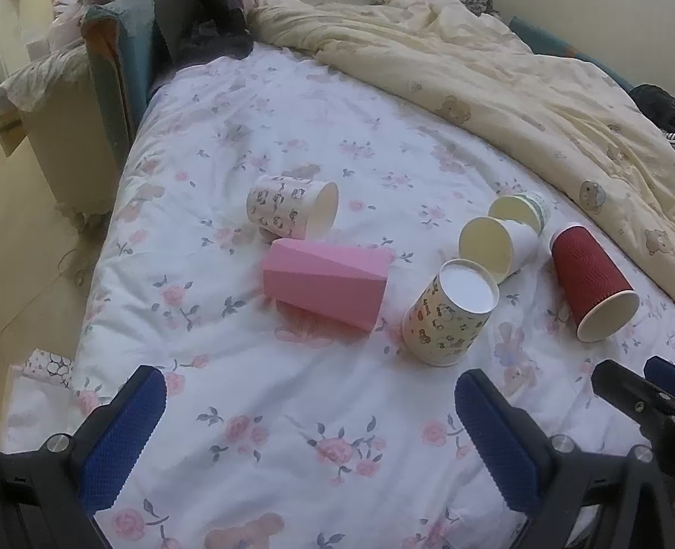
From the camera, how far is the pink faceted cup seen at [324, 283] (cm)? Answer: 25.5
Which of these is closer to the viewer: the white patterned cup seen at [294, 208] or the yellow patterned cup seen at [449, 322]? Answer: yellow patterned cup
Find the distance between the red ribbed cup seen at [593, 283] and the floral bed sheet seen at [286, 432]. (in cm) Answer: 32.9
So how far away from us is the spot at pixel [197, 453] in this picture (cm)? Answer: 18.3
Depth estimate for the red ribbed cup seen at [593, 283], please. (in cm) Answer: 28.6
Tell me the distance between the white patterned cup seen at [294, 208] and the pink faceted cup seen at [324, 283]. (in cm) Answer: 7.8
